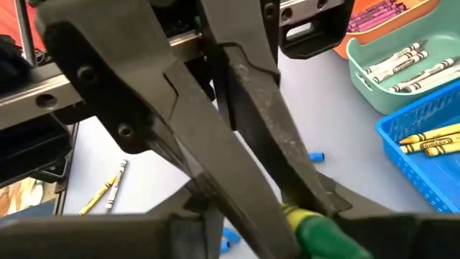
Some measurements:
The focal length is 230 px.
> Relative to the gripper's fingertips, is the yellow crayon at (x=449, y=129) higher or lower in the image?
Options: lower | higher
higher
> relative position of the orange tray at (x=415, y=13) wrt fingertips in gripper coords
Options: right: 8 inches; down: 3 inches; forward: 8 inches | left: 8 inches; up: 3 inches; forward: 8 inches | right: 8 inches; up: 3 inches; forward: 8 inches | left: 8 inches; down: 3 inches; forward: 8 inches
right: 8 inches; up: 3 inches; forward: 8 inches
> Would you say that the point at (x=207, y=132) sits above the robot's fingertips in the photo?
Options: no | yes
yes
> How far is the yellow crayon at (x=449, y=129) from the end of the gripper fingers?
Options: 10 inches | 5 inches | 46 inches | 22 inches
10 inches
